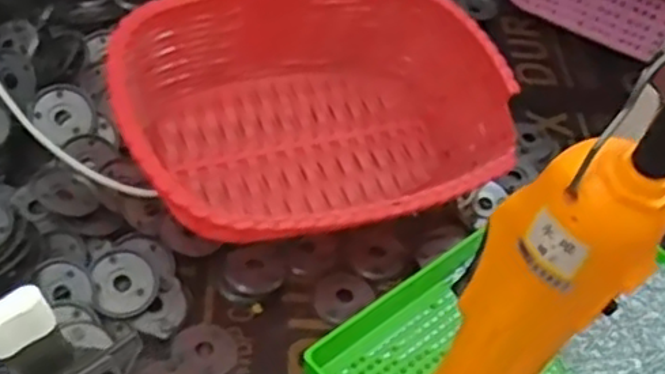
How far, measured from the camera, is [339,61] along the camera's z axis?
25.45 inches

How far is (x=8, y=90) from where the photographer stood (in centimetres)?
52.6

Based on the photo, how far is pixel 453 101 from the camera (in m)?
0.617

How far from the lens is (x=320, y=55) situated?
0.642m

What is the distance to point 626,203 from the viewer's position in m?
0.219

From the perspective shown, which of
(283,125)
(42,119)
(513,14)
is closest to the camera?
(42,119)

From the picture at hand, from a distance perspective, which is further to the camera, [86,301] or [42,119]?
[42,119]

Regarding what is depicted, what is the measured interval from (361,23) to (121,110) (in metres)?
0.230

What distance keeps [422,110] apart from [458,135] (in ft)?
0.124

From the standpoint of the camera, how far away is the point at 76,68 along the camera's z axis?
549 millimetres

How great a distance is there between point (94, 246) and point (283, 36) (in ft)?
0.722

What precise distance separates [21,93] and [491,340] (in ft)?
1.220

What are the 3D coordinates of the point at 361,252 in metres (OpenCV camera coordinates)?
(0.020, 0.045, 0.555)

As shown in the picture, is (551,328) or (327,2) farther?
(327,2)

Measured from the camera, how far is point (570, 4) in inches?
28.70

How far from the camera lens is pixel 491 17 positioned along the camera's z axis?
762mm

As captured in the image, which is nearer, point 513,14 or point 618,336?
point 618,336

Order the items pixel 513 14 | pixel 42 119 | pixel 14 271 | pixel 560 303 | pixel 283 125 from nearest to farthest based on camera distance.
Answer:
pixel 560 303
pixel 14 271
pixel 42 119
pixel 283 125
pixel 513 14

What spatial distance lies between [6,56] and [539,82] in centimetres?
45.5

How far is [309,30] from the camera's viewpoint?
617 mm

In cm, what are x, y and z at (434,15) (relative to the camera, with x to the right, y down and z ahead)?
(7.6, -12.8, 60.6)

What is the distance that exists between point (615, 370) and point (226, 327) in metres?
0.237

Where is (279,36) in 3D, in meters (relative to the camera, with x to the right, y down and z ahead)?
(-0.040, -0.114, 0.608)
